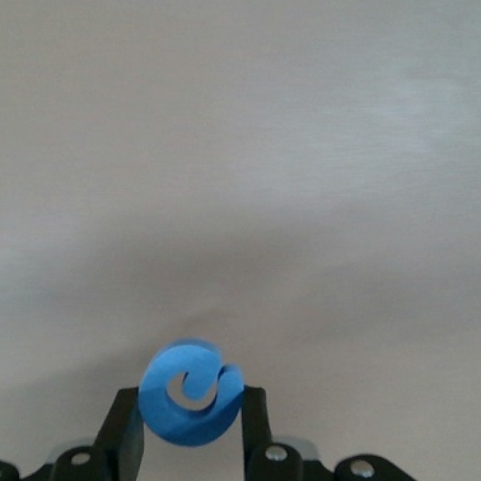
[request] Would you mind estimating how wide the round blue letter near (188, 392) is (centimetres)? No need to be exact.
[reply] The round blue letter near (188, 392) is approximately 3 cm in width.
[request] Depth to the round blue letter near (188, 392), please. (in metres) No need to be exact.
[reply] The depth of the round blue letter near (188, 392) is 0.15 m.
